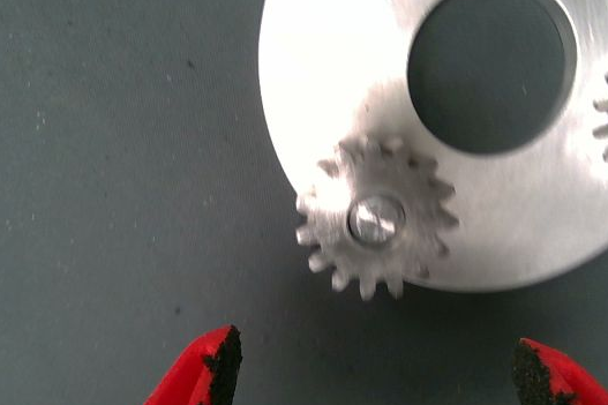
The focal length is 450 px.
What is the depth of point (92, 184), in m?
0.140
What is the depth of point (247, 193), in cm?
14.2
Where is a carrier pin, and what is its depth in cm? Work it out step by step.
Position in the image: (375, 218)
Edge pixels: (347, 222), (404, 222)
Size in the image = 404 − 347 = 57 px
Physical size ≈ 1.4 cm
Depth = focal length × physical size ÷ size in the image = 450 × 1.4 ÷ 57 = 11.1 cm
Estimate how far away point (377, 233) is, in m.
0.114
